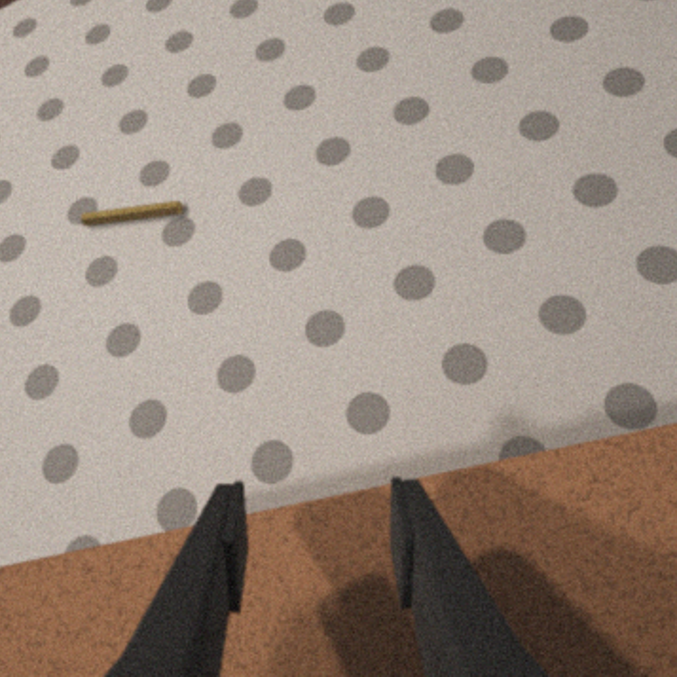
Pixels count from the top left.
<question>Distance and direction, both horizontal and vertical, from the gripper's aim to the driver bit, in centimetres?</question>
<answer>7.2 centimeters left, 1.5 centimeters up</answer>
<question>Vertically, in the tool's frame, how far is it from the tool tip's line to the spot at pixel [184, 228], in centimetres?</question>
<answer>1.0 centimeters up</answer>
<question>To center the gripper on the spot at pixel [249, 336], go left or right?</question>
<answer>left</answer>
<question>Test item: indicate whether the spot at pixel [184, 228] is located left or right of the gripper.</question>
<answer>left</answer>
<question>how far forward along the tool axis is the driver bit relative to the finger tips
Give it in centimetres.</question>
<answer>about 17.3 centimeters</answer>
